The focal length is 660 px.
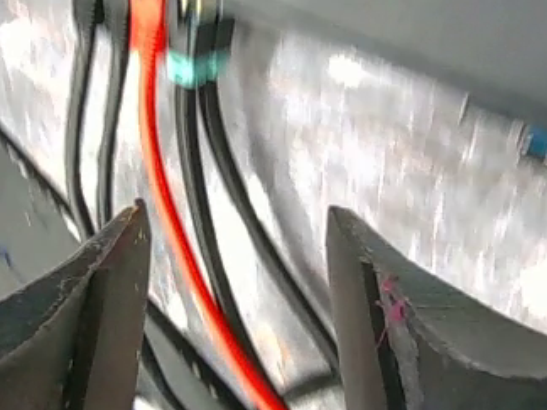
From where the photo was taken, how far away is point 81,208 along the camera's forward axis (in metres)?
0.287

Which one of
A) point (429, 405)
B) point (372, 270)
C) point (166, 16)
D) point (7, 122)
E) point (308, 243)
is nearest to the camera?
point (429, 405)

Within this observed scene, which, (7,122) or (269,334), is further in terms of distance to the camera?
(7,122)

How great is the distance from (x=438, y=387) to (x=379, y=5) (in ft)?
0.305

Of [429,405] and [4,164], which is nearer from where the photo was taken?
[429,405]

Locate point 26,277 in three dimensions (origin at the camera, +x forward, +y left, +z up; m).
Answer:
(0.348, 0.130, -0.038)

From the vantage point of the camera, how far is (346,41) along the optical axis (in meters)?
0.146

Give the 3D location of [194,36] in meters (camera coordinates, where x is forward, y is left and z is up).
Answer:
(0.188, 0.023, 0.049)

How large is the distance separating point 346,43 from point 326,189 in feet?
0.261

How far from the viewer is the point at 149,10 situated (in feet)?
0.634

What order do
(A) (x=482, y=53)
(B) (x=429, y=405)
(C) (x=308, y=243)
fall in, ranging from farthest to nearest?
(C) (x=308, y=243)
(A) (x=482, y=53)
(B) (x=429, y=405)

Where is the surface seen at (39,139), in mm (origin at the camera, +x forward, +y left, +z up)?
(305, 110, 31)

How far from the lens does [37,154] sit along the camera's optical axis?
30.9cm

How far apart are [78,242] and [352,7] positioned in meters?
0.212

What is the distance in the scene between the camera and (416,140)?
19.4cm

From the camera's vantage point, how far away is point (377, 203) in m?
0.210

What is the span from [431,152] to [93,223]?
6.58 inches

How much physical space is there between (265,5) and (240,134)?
81 mm

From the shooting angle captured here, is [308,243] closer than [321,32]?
No

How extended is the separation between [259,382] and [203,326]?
0.060 metres

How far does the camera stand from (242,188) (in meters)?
0.226

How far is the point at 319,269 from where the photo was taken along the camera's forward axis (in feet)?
0.766

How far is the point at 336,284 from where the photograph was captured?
0.135 meters
